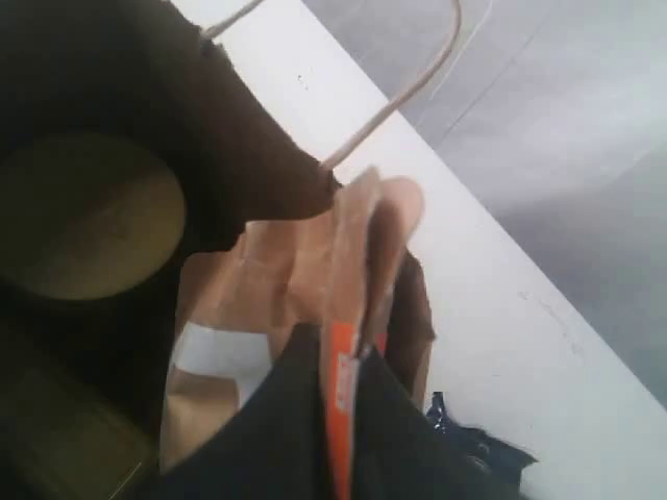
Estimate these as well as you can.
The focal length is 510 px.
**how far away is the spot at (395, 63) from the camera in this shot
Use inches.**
about 26.6 inches

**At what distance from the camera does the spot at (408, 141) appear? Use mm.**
about 543 millimeters

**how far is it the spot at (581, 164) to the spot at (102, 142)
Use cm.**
about 45.4 centimeters

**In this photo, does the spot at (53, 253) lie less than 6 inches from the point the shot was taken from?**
no

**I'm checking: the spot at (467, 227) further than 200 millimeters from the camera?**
yes

